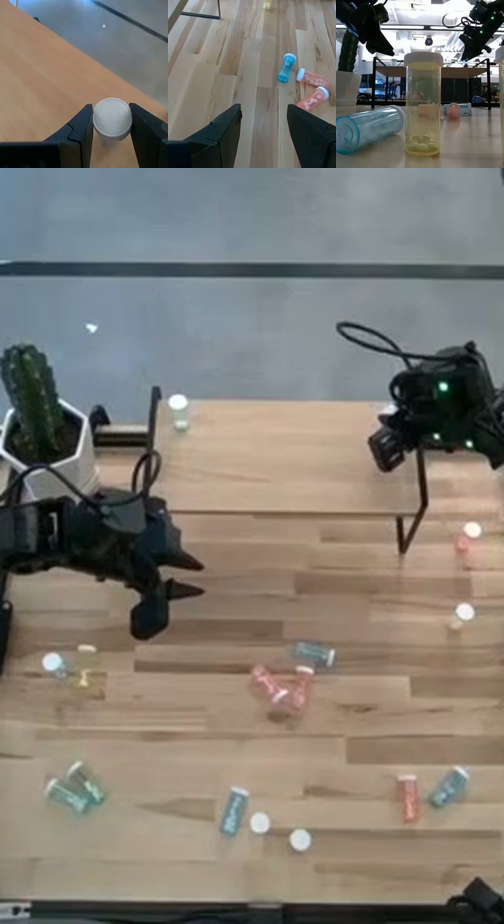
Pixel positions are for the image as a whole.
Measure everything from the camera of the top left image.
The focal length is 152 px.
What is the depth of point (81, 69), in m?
0.195
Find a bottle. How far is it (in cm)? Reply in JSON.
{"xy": [111, 118], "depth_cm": 9.8}
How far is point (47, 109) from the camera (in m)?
0.168
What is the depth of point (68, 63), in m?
0.199
